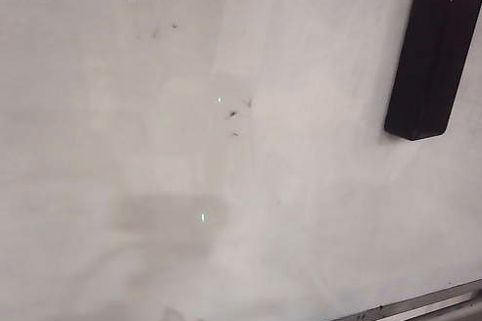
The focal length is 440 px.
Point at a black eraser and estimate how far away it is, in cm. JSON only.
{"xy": [434, 58], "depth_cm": 34.7}
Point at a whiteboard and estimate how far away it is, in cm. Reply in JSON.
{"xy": [71, 144], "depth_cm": 26.3}
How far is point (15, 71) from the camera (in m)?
0.23
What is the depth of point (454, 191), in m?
0.49
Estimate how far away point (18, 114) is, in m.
0.24
